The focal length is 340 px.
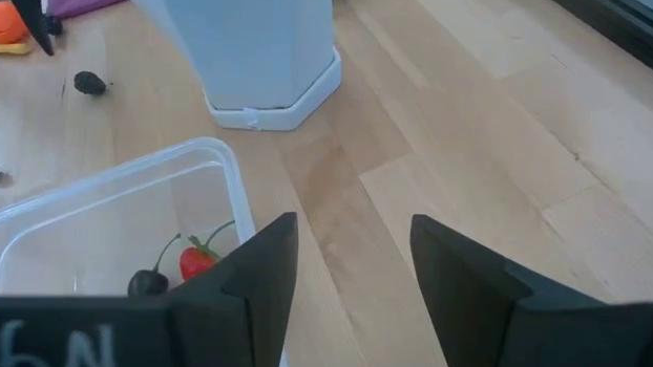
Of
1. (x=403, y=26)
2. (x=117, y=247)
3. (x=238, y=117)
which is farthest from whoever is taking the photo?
(x=403, y=26)

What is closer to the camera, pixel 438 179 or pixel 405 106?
pixel 438 179

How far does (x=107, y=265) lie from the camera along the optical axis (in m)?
0.247

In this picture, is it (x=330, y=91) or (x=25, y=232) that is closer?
(x=25, y=232)

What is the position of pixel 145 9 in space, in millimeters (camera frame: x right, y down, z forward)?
(-106, -102, 200)

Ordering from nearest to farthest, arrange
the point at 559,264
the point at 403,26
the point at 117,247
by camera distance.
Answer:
the point at 559,264
the point at 117,247
the point at 403,26

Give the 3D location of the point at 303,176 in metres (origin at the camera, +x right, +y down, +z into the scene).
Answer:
(-0.017, -0.005, 0.262)

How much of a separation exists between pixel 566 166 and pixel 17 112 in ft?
1.663

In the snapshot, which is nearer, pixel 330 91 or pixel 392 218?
pixel 392 218

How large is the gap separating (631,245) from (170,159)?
0.276 m

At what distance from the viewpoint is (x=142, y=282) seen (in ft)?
0.704

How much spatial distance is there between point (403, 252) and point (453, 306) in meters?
0.144

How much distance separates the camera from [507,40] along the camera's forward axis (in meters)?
0.298

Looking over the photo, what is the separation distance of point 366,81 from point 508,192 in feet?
0.479

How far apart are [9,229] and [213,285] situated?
0.717ft

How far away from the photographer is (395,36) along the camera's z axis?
1.058ft

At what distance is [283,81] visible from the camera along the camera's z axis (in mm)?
245

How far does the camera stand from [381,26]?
332mm

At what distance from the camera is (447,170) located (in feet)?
0.808

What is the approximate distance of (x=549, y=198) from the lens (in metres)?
0.225

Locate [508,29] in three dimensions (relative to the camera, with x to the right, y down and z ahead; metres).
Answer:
(0.161, -0.136, 0.304)

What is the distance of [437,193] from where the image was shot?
0.239 metres

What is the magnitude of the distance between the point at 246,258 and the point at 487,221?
0.629ft
